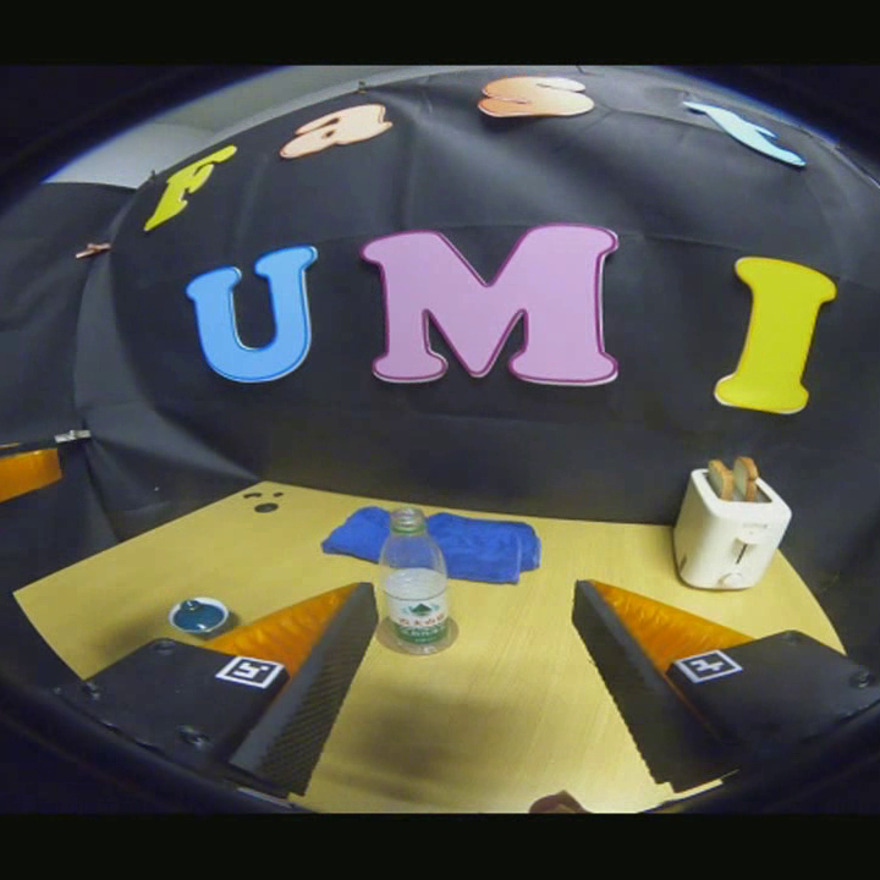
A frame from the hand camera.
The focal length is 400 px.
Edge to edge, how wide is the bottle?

around 6.5 cm

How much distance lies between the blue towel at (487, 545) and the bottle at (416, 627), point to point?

around 28.4 cm

